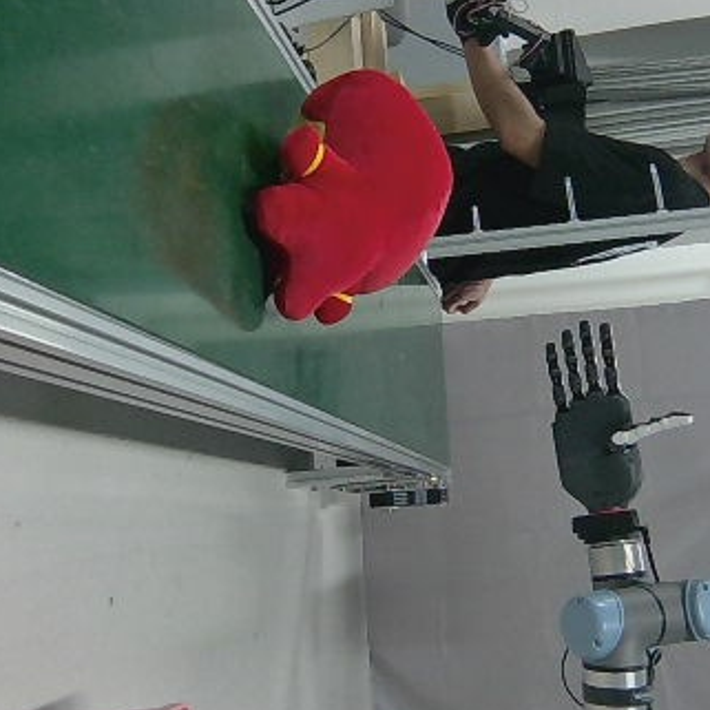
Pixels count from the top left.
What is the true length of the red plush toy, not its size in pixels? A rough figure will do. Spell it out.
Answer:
Eighteen centimetres.
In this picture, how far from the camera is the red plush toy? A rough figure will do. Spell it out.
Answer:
Sixty-six centimetres.
